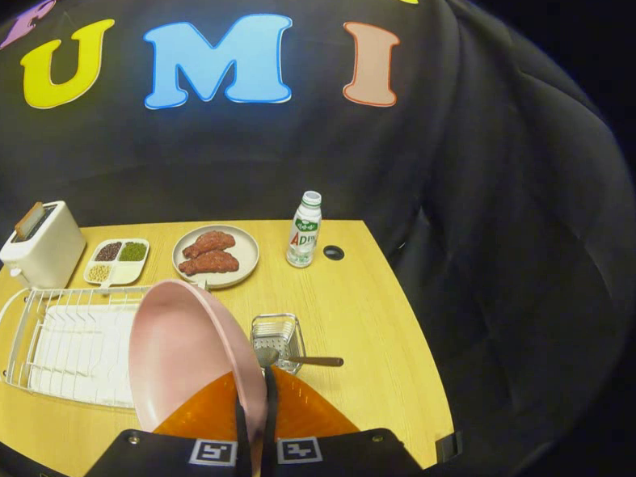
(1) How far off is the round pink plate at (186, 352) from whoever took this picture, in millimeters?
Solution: 174
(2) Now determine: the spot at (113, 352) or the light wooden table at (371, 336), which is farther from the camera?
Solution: light wooden table at (371, 336)
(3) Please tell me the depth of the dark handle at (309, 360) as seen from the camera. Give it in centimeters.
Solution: 30.5
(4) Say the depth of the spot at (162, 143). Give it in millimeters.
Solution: 543
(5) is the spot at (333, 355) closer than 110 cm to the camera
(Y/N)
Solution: Y
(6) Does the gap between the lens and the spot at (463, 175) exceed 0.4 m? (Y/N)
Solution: Y
